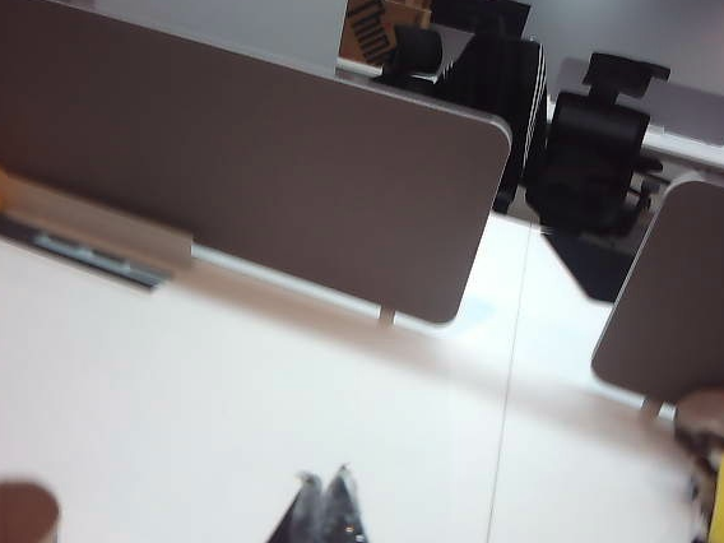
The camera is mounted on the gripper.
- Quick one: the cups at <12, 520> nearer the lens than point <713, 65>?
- Yes.
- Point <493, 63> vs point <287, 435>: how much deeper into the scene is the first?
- 195.1 cm.
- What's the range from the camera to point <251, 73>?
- 79.6 cm.
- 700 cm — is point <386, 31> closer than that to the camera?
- Yes.
